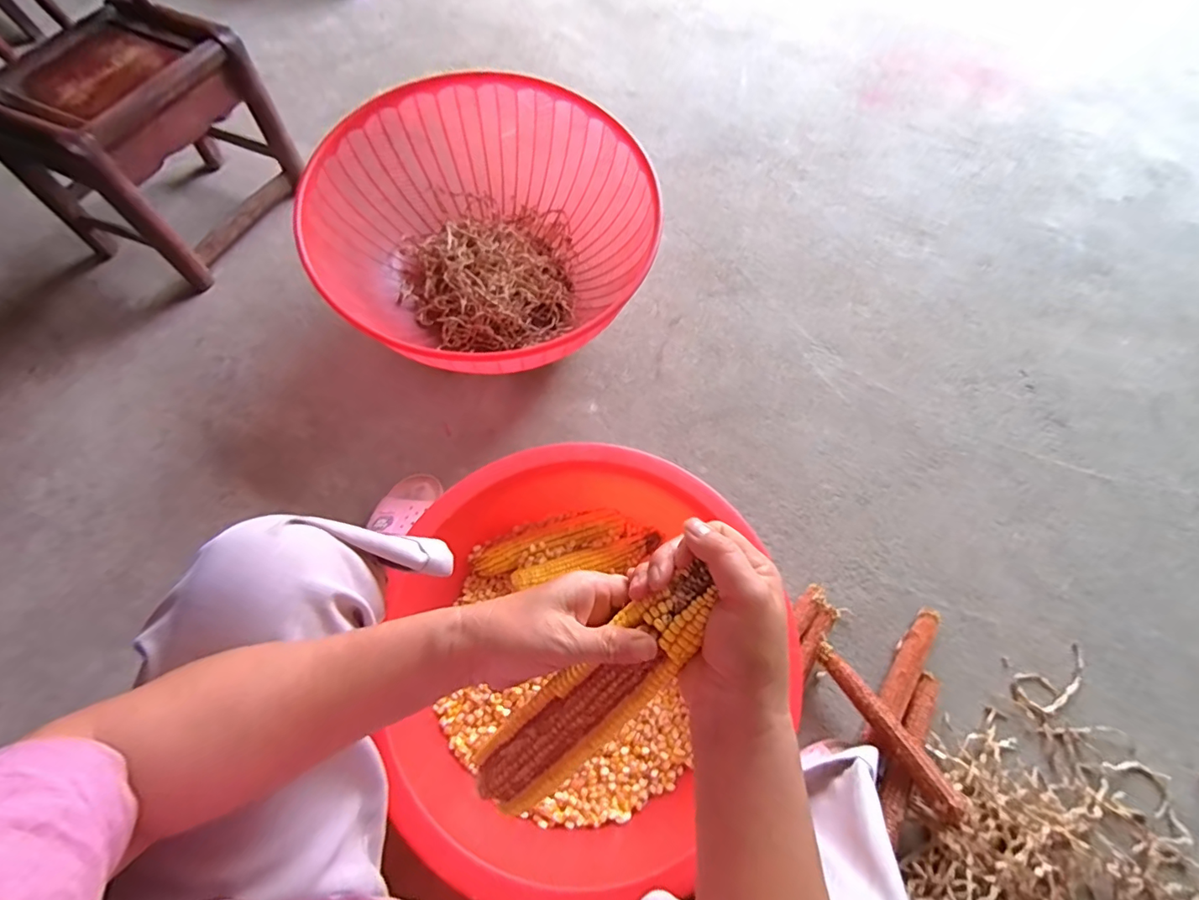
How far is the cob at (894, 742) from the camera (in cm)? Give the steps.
Endpoints: (820, 644), (960, 818)
Physical size ≈ 29.4 cm
Size in pixels = √((960 − 820)² + (818 − 644)²) = 223 px
Focal length ≈ 510 px
Distance from the camera = focal length × physical size ÷ size in pixels = 510 × 29.4 ÷ 223 = 67.2 cm
